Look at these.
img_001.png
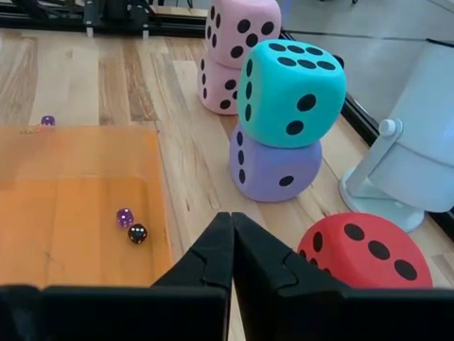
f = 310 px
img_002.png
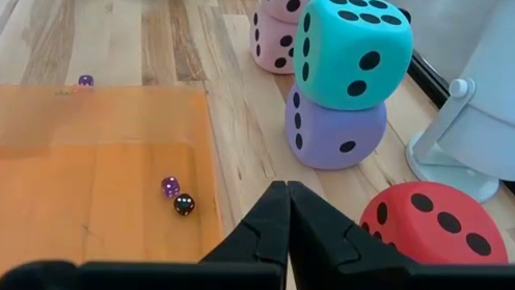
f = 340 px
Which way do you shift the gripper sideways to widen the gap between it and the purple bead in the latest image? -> right
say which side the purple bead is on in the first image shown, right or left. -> left
